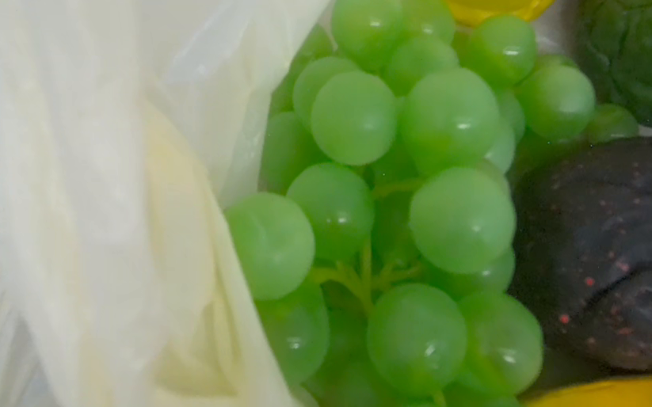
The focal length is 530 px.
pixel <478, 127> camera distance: 4.1 inches
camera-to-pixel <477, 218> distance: 3.9 inches
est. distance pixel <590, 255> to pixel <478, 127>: 1.7 inches
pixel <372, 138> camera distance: 4.3 inches
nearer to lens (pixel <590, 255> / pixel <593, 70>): Pixel <590, 255>
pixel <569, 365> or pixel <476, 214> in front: Pixel <476, 214>
